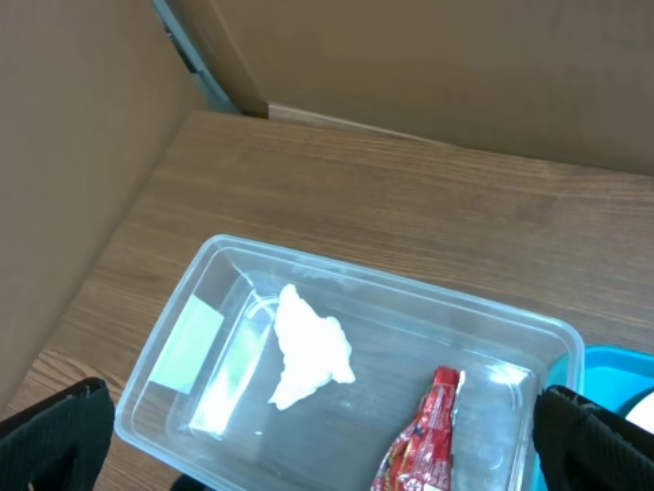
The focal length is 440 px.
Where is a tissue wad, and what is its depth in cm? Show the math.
Location: (314, 345)
Endpoints: (279, 346), (350, 351)
Apparent size = √((350 − 279)² + (351 − 346)²) = 71 px
True size ≈ 6.3 cm
Depth = focal length × true size ÷ apparent size = 440 × 6.3 ÷ 71 = 39.0 cm
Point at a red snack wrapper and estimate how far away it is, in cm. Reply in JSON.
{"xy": [416, 464], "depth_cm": 34.9}
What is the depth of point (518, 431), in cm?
36.3
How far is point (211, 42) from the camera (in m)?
0.606
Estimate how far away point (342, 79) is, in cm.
54.0
